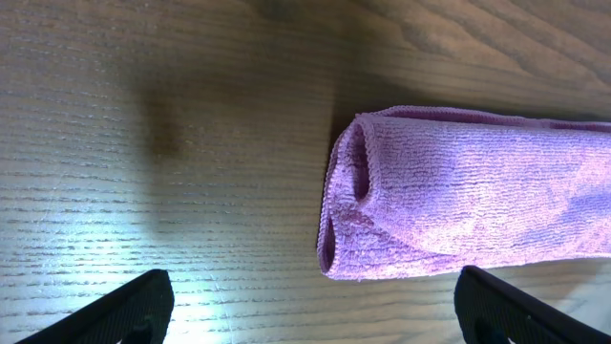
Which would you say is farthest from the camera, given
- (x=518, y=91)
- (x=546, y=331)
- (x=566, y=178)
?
(x=518, y=91)

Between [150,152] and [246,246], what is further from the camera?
[246,246]

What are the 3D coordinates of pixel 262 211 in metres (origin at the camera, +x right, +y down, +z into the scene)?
(-0.024, 0.020, 0.158)

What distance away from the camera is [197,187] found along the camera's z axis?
14.5 centimetres

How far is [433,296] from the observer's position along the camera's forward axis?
210 mm

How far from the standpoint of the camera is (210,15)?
13.4cm

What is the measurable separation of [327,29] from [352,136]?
5.5 centimetres

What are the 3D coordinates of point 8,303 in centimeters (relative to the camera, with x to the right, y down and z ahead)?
(-12.3, 5.4, 12.6)

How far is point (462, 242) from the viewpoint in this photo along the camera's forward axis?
159 mm

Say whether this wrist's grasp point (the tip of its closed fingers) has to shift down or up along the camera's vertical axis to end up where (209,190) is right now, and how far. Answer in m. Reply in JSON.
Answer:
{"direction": "up", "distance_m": 0.025}

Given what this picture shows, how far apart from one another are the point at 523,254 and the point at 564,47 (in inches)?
5.86

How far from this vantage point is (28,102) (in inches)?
4.62

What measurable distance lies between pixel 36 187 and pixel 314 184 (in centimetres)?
12.0

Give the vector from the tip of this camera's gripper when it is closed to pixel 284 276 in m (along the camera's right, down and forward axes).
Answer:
(-0.012, 0.023, 0.073)

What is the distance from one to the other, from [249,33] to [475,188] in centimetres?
13.0

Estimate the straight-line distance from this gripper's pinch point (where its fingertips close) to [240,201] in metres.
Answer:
0.069

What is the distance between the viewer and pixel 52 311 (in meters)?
0.132

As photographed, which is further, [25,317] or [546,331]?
[25,317]

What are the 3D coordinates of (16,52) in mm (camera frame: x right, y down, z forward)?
(-108, -45, 114)

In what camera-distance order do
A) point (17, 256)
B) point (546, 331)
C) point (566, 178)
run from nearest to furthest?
point (546, 331)
point (17, 256)
point (566, 178)

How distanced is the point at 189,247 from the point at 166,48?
3.54 inches

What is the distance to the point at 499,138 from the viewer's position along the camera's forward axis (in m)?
0.160

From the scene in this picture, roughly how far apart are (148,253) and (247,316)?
0.062 meters

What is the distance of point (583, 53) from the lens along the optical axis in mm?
221

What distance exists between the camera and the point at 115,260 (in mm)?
138

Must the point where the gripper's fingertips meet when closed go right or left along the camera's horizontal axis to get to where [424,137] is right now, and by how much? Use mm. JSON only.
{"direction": "right", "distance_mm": 54}

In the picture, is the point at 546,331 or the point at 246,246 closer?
the point at 546,331
